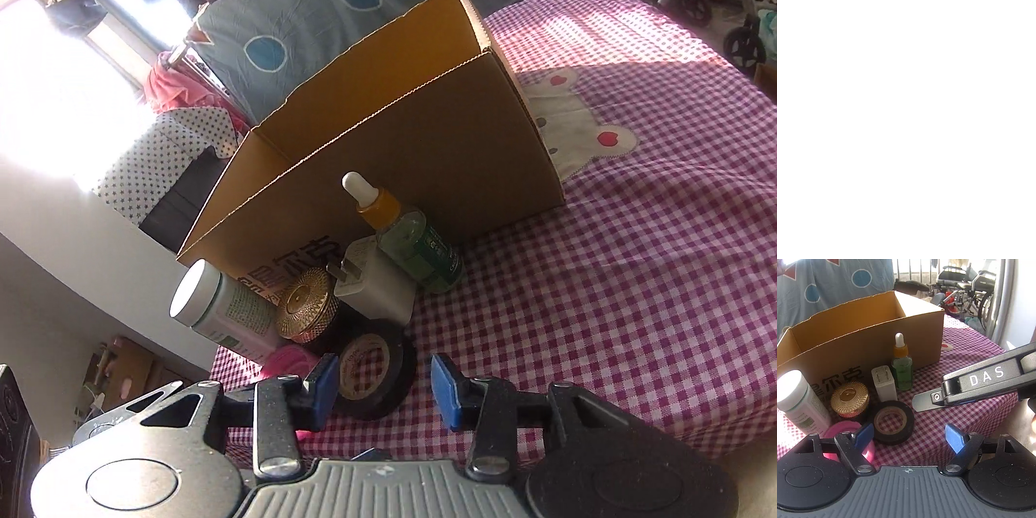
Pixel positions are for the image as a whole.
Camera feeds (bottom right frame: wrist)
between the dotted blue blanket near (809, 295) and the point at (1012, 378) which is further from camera The dotted blue blanket near (809, 295) is the more distant one.
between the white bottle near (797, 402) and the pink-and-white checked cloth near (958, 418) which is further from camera The pink-and-white checked cloth is the more distant one.
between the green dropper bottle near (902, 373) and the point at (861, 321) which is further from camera The point at (861, 321) is the more distant one.
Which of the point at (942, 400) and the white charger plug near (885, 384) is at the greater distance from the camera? The white charger plug near (885, 384), by depth.
